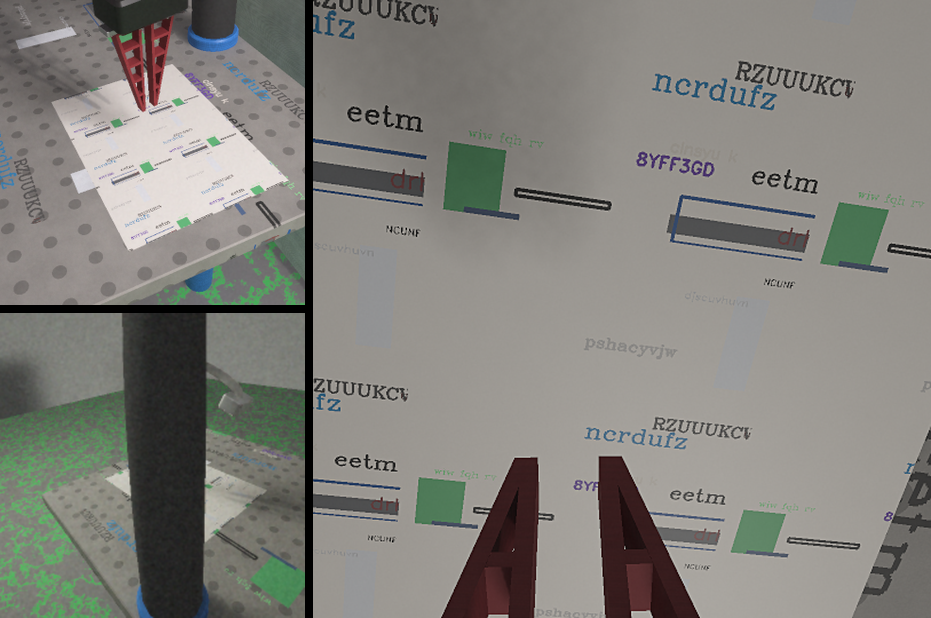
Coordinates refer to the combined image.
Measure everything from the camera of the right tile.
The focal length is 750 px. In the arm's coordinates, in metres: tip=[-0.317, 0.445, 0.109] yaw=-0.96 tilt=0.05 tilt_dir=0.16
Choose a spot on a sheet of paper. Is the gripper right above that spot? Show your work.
Sheet of paper: pixel (576, 285)
Where the gripper would land: (563, 363)
Offset right in the picture ≈ 0.003 m
Offset up in the picture ≈ 0.024 m
Picture right, in the arm's axes = (cos(yaw), sin(yaw)) = (cos(-0.96), sin(-0.96)) = (0.574, -0.819)
Picture up, in the arm's axes = (-sin(yaw), cos(yaw)) = (0.819, 0.574)
Move = offset right × picture right + offset up × picture up = 0.003 × (0.574, -0.819) + 0.024 × (0.819, 0.574) = (0.021, 0.011) m
New position = tip + move = (-0.317, 0.445) + (0.021, 0.011) = (-0.296, 0.456) m
Length of the move = √(0.021² + 0.011²) = 0.024 m
Lined up (within 0.02 m)? 0.024 ≥ 0.02, so no
